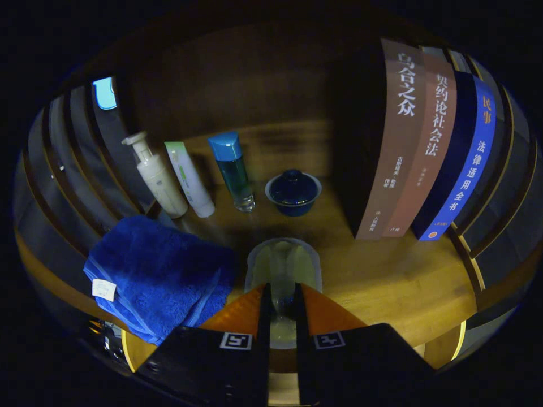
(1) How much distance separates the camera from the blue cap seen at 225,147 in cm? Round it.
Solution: The camera is 21 cm from the blue cap seen at 225,147.
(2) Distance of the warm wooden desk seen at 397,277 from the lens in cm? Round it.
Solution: It's roughly 17 cm from the lens.
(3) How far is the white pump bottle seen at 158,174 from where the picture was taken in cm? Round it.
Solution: Somewhere near 25 cm.
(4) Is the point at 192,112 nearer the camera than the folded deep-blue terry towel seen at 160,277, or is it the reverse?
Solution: It looks like the folded deep-blue terry towel seen at 160,277 is nearer.
